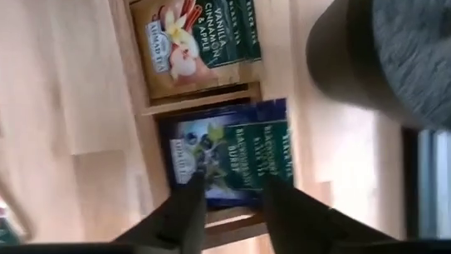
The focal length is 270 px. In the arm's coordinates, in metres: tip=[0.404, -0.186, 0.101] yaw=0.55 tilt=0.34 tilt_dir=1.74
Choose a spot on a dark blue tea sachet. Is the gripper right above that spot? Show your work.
Dark blue tea sachet: pixel (232, 156)
Going straight down, the gripper lands at: (216, 163)
Offset right in the picture: about 0.010 m
Offset up in the picture: about 0.005 m
Picture right, in the arm's axes = (cos(yaw), sin(yaw)) = (cos(0.55), sin(0.55)) = (0.853, 0.523)
Picture up, in the arm's axes = (-sin(yaw), cos(yaw)) = (-0.523, 0.853)
Move = offset right * picture right + offset up * picture up = 0.010 * (0.853, 0.523) + 0.005 * (-0.523, 0.853) = (0.006, 0.009) m
New position = tip + move = (0.404, -0.186) + (0.006, 0.009) = (0.410, -0.177) m
Distance to move = sqrt(0.006^2 + 0.009^2) = 0.011 m
Lined up (within 0.02 m)? 0.011 < 0.02, so yes
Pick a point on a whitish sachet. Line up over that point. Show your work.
Whitish sachet: pixel (200, 38)
Going straight down, the gripper lands at: (216, 163)
Offset right in the picture: about -0.010 m
Offset up in the picture: about 0.077 m
Picture right, in the arm's axes = (cos(yaw), sin(yaw)) = (cos(0.55), sin(0.55)) = (0.853, 0.523)
Picture up, in the arm's axes = (-sin(yaw), cos(yaw)) = (-0.523, 0.853)
Move = offset right * picture right + offset up * picture up = -0.010 * (0.853, 0.523) + 0.077 * (-0.523, 0.853) = (-0.049, 0.060) m
New position = tip + move = (0.404, -0.186) + (-0.049, 0.060) = (0.355, -0.126) m
Distance to move = sqrt((-0.049)^2 + 0.060^2) = 0.077 m
Lined up to begin with (within 0.02 m)? 0.077 >= 0.02, so no
